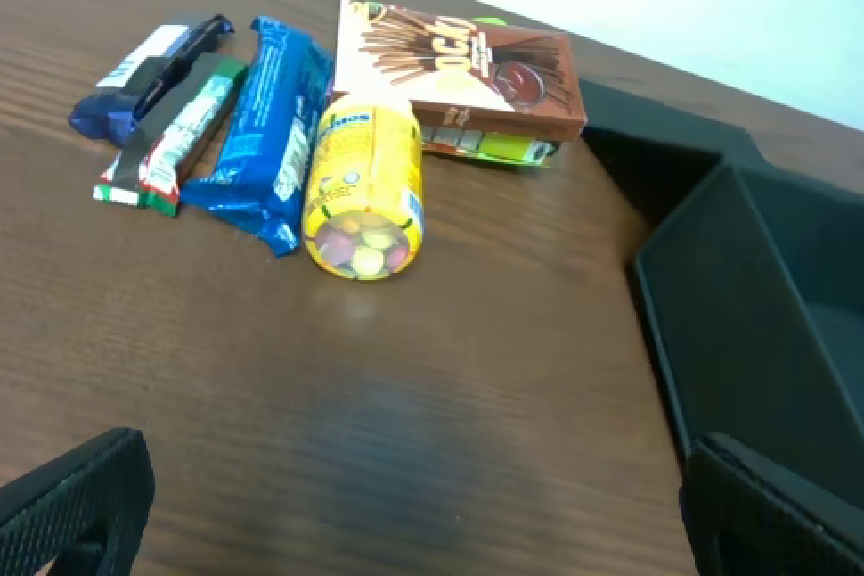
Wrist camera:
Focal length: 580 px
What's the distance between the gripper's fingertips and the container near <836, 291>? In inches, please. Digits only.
14.8
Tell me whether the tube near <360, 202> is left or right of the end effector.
left
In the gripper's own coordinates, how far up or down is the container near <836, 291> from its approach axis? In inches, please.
4.2 down
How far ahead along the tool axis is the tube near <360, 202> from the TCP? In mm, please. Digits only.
167
